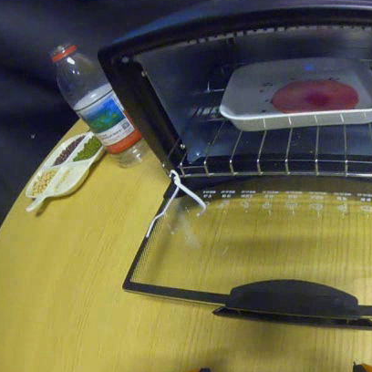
For the door seen at (309, 255) versus the spot at pixel (75, 321), closer to the camera is the door seen at (309, 255).
For the spot at pixel (206, 344) versus the spot at pixel (75, 242), closer to the camera is the spot at pixel (206, 344).
For the spot at pixel (98, 348) versus the snack packet seen at (61, 167), closer to the camera is the spot at pixel (98, 348).
For the spot at pixel (217, 329) versus the spot at pixel (339, 181), closer to the camera is the spot at pixel (217, 329).
The door seen at (309, 255) and the snack packet seen at (61, 167) are 17.0 inches apart.
